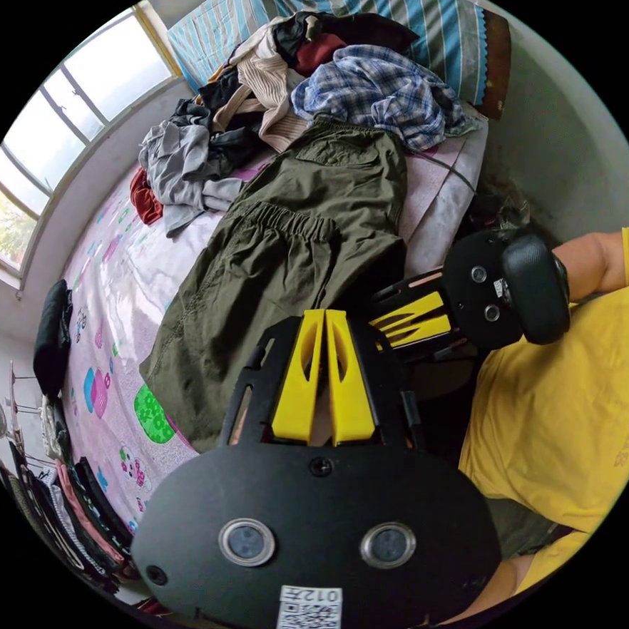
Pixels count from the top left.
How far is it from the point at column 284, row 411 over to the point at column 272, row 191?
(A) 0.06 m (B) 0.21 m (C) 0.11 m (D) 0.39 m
D
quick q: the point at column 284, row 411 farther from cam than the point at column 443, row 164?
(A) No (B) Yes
A
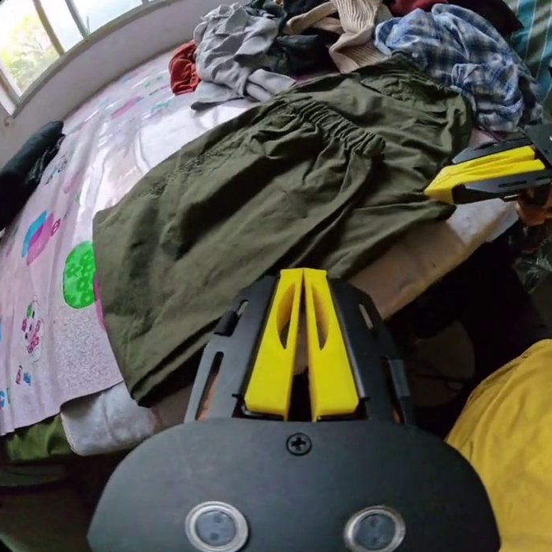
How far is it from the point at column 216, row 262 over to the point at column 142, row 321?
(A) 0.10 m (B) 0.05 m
A
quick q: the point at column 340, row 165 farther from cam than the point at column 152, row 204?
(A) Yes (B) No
B
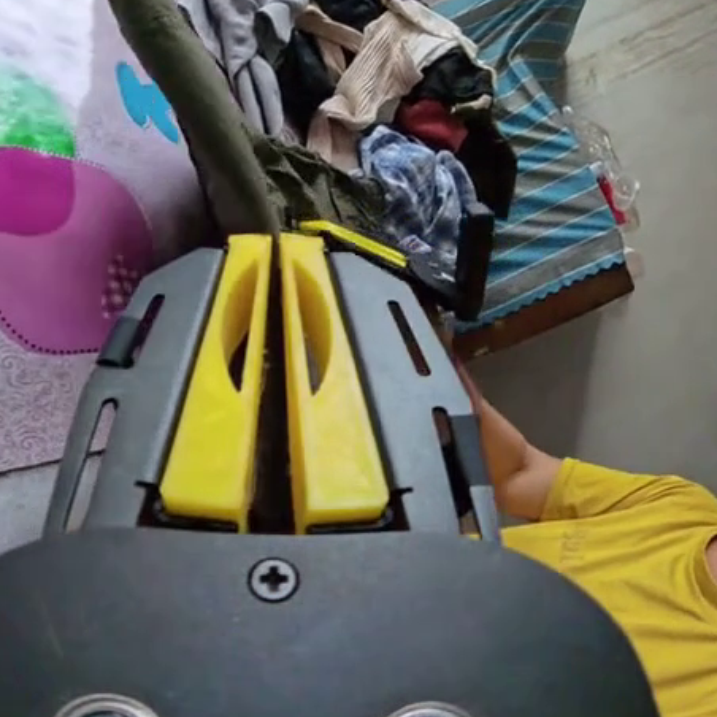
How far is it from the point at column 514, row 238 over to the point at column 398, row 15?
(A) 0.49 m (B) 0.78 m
B
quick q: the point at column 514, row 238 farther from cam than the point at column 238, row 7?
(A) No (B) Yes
B
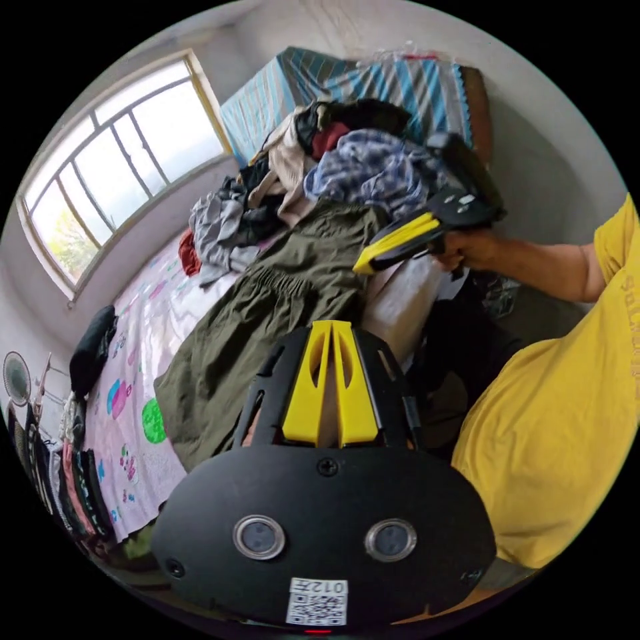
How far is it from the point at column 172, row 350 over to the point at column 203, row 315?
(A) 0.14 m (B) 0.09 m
A
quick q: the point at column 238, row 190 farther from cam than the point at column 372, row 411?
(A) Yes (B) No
A
